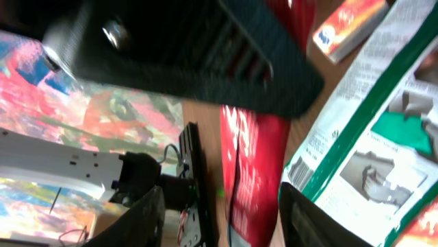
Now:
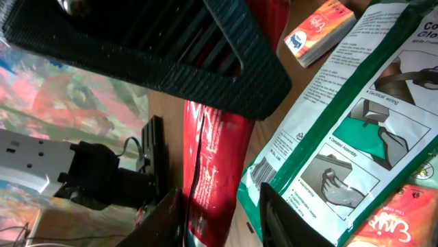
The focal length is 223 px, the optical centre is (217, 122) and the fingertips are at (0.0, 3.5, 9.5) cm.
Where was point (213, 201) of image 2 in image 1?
[255, 201]
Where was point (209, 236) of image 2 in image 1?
[252, 235]
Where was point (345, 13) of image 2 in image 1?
[376, 1]
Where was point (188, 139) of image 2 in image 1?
[226, 143]
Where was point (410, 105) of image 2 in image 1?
out of view
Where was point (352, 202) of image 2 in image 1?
[397, 199]
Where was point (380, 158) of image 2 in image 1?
[426, 152]
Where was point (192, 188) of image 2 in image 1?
[234, 189]
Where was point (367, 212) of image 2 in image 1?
[416, 210]
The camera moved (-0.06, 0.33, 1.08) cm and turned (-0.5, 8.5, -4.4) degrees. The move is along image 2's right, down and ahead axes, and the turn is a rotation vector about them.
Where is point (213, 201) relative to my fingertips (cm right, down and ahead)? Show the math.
Match in image 1: (255, 201)
Lens distortion: small
With the camera's turn undone = (255, 201) rotated by (0.5, -8.5, 4.4) degrees = (216, 199)
Parallax in x = 216 - 213 = 3 px, too small to triangulate
Depth ≈ 7.5 cm
Right of the camera = (x - centre x) * depth / focal length = (213 - 217) * 7.5 / 223 = -0.1 cm
Down from the camera = (y - centre y) * depth / focal length = (201 - 122) * 7.5 / 223 = 2.7 cm
Offset = (right, down, depth) - fingertips = (-0.1, 2.7, 7.5) - (0.0, 3.5, 9.5) = (-0.1, -0.8, -2.0) cm
Is that point where the fingertips would close? maybe
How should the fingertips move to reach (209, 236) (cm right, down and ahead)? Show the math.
Match in image 1: (252, 235)
Lens distortion: small
With the camera's turn undone = (252, 235) rotated by (0.5, -8.5, 4.4) degrees = (210, 233)
Parallax in y = 233 - 236 = -3 px, too small to triangulate
Depth ≈ 7.7 cm
Right of the camera = (x - centre x) * depth / focal length = (209 - 217) * 7.7 / 223 = -0.3 cm
Down from the camera = (y - centre y) * depth / focal length = (236 - 122) * 7.7 / 223 = 3.9 cm
Offset = (right, down, depth) - fingertips = (-0.3, 3.9, 7.7) - (0.0, 3.5, 9.5) = (-0.3, 0.4, -1.8) cm
Is that point where the fingertips would close? yes
